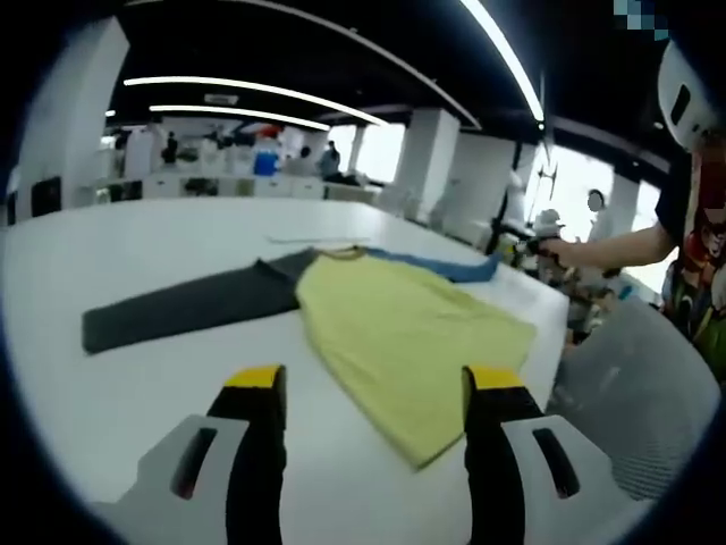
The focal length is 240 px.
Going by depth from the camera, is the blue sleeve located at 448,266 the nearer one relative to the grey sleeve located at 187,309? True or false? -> false
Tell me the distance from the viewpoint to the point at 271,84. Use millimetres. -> 3697
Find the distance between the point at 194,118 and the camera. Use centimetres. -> 400.3
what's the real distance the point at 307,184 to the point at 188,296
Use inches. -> 97.1
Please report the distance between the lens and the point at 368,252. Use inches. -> 22.5
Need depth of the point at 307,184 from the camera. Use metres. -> 2.488
